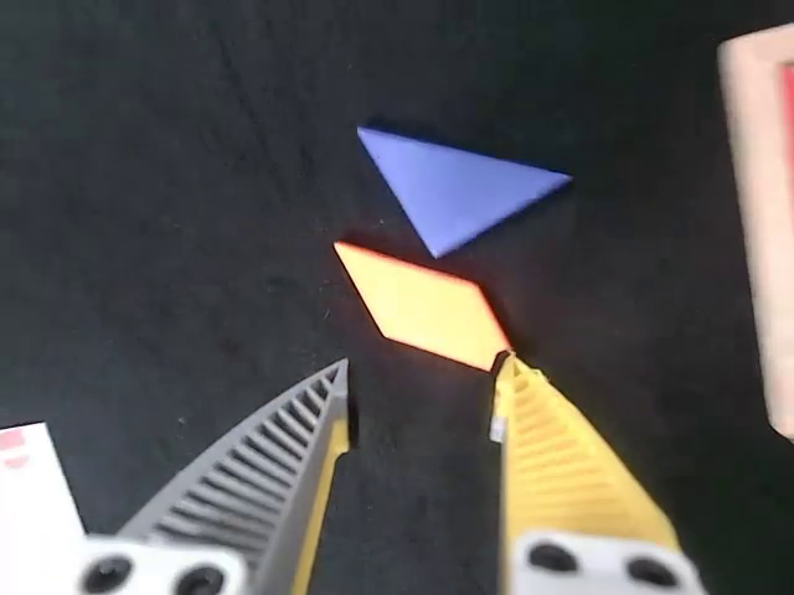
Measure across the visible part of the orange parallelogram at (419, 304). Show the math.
Real size: about 2.7 cm
Edges: (407, 343), (432, 269)
Size in pixels = sqrt((432 - 407)^2 + (343 - 269)^2) = 78 px
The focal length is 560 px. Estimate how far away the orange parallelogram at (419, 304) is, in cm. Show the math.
Depth = focal length * real size / size in pixels = 560 * 2.7 / 78 = 19.4 cm
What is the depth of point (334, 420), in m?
0.115
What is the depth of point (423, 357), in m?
0.195
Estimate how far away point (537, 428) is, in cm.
10.4
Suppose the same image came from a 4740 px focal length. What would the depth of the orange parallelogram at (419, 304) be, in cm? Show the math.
Depth = focal length * real size / size in pixels = 4740 * 2.7 / 78 = 164.1 cm
